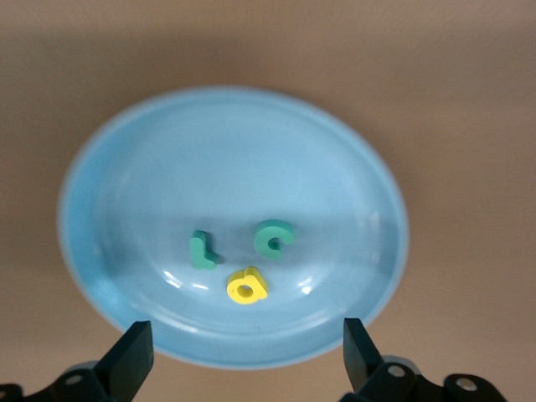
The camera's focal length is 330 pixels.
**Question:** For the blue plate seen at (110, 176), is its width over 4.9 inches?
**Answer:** Yes.

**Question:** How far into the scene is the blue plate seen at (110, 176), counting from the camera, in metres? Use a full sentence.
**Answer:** The depth of the blue plate seen at (110, 176) is 0.182 metres.

